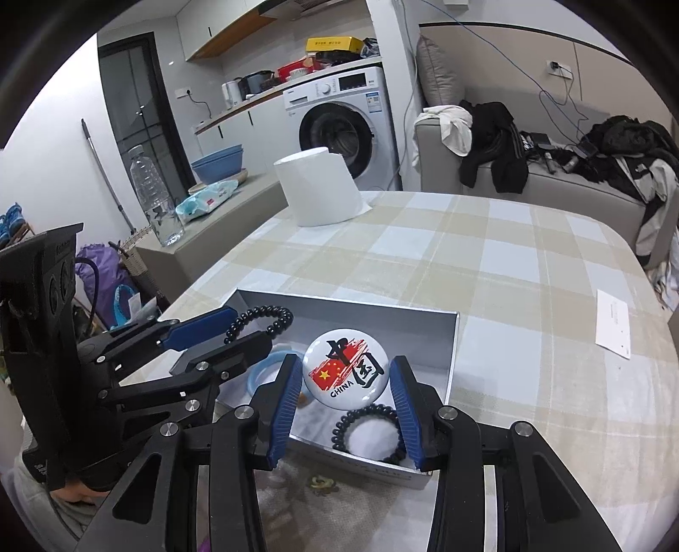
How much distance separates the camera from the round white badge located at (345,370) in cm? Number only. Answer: 11.9
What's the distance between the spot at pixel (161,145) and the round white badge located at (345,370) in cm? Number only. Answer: 241.3
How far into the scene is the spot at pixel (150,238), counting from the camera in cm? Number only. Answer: 53.1
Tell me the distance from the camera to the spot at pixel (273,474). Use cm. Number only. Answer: 14.8
